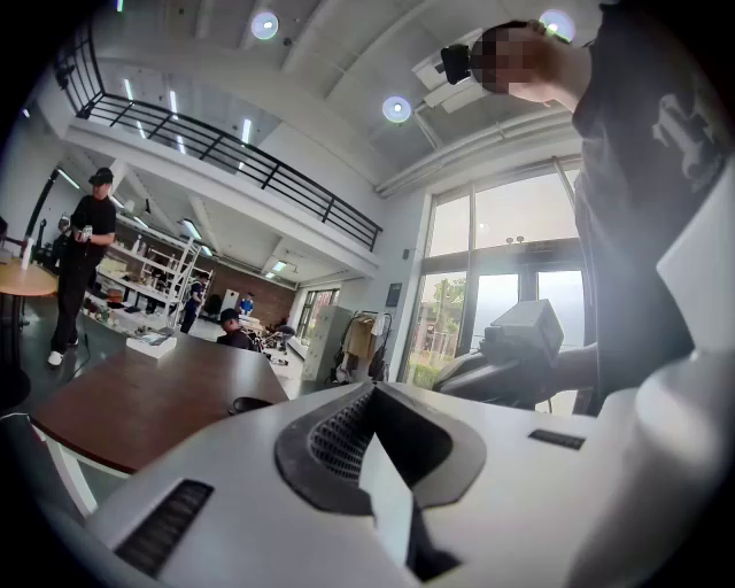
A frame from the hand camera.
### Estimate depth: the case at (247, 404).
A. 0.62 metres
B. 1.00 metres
A

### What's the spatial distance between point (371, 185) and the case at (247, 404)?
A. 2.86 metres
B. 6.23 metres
B

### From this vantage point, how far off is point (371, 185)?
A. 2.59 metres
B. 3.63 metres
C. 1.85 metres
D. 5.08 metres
D

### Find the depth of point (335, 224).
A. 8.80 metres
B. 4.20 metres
B

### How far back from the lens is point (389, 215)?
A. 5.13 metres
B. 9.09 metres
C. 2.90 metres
A

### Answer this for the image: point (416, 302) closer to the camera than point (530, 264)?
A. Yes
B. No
B

